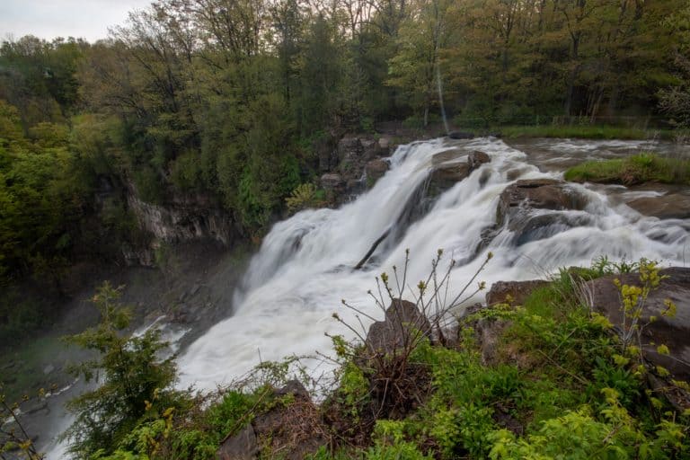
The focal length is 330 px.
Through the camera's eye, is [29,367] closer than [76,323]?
Yes

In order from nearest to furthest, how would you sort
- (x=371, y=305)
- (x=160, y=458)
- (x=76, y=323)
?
(x=160, y=458) → (x=371, y=305) → (x=76, y=323)

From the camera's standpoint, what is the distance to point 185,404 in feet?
15.7

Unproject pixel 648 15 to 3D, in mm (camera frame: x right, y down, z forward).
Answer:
(13985, -9882, 15031)

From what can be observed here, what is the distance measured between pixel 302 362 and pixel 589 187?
850cm

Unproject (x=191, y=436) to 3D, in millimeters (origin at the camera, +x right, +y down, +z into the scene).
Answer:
(-1685, 2269, 3586)

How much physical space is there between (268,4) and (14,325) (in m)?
23.5

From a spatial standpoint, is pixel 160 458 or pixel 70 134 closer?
pixel 160 458

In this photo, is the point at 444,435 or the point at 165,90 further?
the point at 165,90

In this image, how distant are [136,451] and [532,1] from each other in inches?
1032

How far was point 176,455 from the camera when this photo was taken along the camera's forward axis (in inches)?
137

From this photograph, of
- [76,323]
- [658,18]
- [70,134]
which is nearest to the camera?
[658,18]

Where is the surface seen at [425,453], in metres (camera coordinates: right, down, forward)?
(0.65, 1.81, 2.64)

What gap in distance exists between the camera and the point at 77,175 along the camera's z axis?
22484mm

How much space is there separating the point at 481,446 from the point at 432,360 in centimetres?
110

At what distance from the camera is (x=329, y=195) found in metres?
16.0

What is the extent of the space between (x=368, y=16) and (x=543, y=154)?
66.0 ft

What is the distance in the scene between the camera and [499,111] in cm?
1938

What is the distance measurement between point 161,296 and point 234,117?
36.9 feet

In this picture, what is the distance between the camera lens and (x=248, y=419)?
3740 mm

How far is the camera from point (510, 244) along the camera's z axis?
7.45m

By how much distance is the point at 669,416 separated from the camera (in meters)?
2.18

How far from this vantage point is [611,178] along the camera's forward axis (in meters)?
8.85
